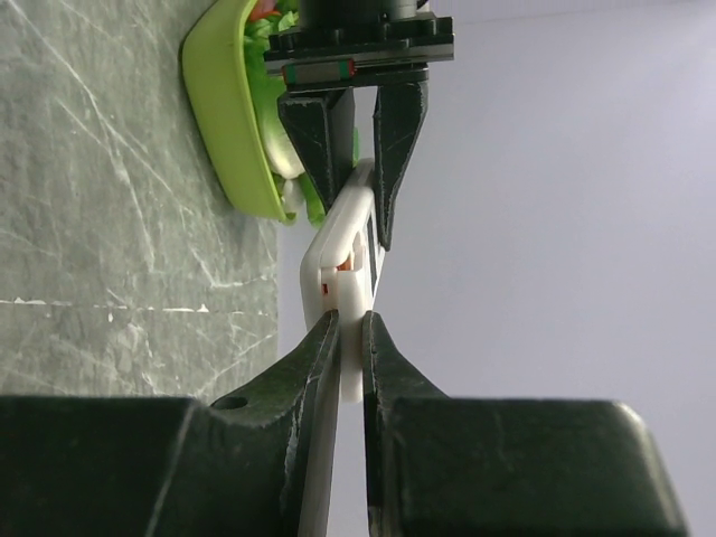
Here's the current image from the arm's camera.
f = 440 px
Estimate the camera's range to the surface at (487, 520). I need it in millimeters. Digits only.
29

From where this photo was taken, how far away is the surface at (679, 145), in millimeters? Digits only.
764

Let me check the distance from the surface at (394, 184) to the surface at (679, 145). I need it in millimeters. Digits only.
795

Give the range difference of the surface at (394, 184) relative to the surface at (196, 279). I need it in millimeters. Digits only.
-292

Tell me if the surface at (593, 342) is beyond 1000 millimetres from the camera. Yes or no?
No

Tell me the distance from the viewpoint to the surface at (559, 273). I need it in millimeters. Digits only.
776

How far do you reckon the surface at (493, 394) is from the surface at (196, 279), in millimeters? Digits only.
538

